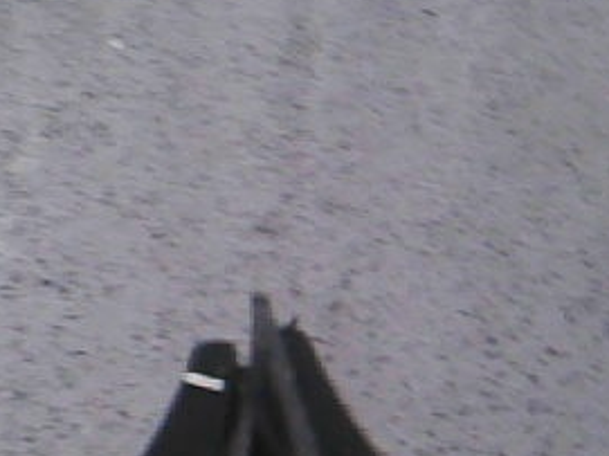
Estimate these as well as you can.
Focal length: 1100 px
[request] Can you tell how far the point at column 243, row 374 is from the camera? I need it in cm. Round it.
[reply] 11 cm
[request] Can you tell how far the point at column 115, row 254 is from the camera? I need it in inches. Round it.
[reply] 12 in
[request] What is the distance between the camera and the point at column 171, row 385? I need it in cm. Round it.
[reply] 28 cm
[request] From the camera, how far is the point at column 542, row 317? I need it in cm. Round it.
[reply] 31 cm
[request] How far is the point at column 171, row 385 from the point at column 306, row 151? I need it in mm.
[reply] 99 mm
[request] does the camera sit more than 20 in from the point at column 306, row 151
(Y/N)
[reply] N
